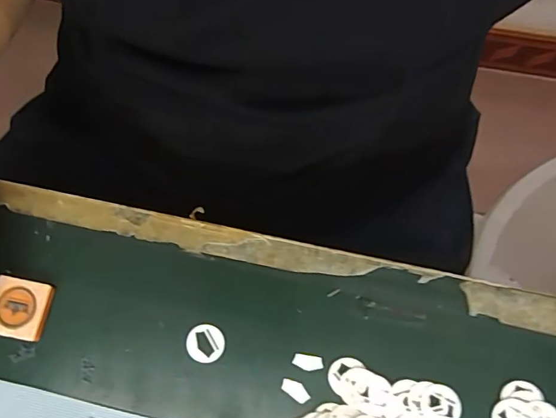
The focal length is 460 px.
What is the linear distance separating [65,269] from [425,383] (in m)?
0.192

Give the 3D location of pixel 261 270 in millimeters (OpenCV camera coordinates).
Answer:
(-10, 32, 239)

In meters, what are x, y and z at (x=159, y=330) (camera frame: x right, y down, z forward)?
(-0.061, 0.062, 0.226)

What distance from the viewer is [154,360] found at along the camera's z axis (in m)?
0.221

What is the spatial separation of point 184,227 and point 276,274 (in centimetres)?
5.6

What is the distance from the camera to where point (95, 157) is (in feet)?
1.231

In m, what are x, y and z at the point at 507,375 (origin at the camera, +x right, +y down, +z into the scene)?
(0.107, 0.079, 0.227)

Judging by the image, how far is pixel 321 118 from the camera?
302mm

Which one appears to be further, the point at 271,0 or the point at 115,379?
the point at 271,0

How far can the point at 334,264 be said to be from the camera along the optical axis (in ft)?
0.792

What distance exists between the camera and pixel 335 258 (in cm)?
24.3

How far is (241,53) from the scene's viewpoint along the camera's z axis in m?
0.266

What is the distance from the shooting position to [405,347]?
229mm

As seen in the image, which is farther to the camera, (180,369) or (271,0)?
(271,0)

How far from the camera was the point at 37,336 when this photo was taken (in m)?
0.218

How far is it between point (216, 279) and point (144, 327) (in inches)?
1.74

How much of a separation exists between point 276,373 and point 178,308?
0.059 m

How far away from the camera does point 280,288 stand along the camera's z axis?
23.6cm

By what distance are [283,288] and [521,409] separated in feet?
0.397

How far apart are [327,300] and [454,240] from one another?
24.4 centimetres
